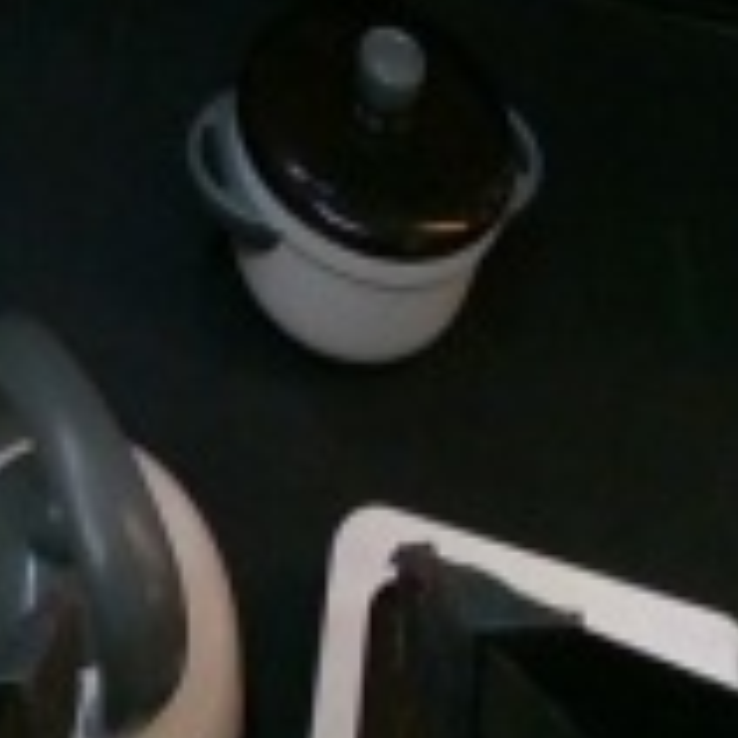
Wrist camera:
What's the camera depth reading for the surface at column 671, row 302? Approximately 568 millimeters.
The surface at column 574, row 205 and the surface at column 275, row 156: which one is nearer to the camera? the surface at column 275, row 156
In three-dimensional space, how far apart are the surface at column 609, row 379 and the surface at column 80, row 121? I get 269 millimeters.
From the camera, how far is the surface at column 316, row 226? Depth: 437 millimeters.
